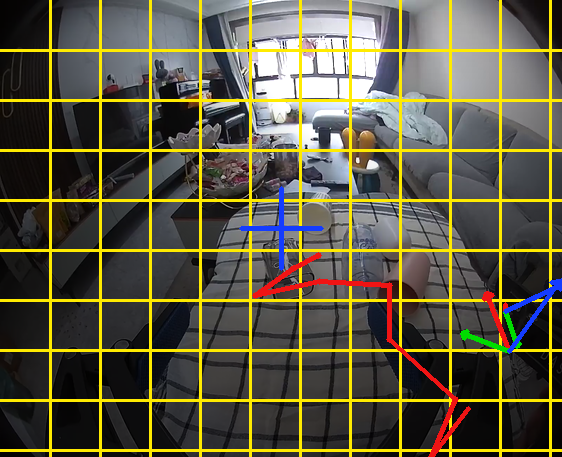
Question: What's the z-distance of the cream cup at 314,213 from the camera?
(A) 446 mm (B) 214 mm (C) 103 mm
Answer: A

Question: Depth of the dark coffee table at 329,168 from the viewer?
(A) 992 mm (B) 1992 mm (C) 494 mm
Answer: A

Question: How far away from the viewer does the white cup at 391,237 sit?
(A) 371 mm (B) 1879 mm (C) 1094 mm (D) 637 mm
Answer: A

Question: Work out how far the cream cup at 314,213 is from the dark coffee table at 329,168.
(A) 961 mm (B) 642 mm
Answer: B

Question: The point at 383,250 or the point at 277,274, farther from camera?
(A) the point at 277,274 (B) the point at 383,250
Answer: B

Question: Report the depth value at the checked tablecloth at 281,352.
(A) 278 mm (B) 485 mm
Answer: A

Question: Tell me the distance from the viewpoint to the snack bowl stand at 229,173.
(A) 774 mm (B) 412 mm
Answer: A

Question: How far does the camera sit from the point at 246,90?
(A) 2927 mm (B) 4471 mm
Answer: A

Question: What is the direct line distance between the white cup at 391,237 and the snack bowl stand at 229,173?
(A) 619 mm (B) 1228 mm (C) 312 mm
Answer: A

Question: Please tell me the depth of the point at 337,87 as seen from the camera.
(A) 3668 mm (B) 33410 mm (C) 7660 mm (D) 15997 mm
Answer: A

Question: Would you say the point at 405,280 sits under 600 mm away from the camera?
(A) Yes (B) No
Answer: A

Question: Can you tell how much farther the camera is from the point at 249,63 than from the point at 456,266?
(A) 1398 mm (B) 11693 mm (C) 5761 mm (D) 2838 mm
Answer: D

